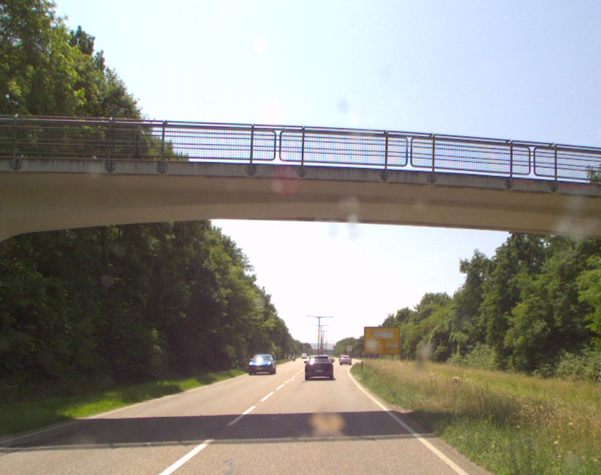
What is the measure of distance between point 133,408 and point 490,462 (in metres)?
11.5

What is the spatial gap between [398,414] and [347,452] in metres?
5.37

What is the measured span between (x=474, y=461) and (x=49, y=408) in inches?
516

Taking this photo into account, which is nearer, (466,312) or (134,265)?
(134,265)

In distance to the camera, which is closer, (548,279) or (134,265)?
(134,265)

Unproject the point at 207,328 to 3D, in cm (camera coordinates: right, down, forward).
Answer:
(-758, 740, 4219)

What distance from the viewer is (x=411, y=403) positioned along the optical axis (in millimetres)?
15418

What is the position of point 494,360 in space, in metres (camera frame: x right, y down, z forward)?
(19.75, 12.31, 50.93)

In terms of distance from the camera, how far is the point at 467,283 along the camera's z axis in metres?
70.4

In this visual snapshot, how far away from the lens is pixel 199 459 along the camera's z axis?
705cm

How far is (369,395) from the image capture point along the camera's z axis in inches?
726

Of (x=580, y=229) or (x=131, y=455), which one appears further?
(x=580, y=229)

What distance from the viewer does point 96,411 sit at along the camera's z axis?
45.7 feet

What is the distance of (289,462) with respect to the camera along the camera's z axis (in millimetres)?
6883

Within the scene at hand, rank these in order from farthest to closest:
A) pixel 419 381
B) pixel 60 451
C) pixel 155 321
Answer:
pixel 155 321 > pixel 419 381 > pixel 60 451

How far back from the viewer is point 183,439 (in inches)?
353

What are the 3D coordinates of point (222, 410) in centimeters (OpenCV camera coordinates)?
(-220, 476, 1402)

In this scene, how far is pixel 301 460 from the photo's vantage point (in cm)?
691

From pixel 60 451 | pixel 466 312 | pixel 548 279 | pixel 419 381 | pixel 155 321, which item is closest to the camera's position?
pixel 60 451

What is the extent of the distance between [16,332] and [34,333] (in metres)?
2.54

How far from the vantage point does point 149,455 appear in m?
7.43

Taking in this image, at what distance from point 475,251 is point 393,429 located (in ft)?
209

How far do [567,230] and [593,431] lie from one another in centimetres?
1061
